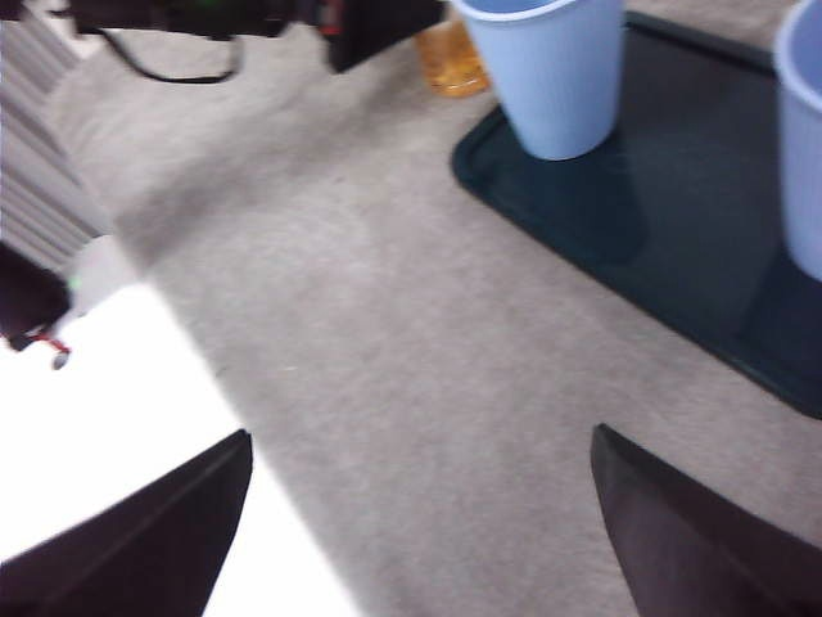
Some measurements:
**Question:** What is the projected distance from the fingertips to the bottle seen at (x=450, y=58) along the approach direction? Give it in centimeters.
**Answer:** 33.8cm

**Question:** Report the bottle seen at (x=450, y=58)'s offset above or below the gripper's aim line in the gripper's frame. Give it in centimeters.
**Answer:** 8.7cm up

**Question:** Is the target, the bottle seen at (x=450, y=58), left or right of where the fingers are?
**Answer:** Right

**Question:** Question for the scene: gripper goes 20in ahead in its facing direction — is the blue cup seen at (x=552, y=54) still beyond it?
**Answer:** No

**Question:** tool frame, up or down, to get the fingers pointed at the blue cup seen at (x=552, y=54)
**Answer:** Up

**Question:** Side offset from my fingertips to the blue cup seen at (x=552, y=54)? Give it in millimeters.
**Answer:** 62mm to the right

